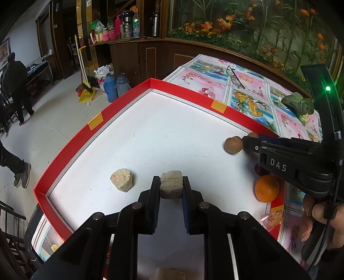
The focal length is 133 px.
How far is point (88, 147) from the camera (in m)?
0.149
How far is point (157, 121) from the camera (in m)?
0.186
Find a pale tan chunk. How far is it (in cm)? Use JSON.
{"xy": [171, 185], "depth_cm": 10.1}
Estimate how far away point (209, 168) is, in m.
0.149
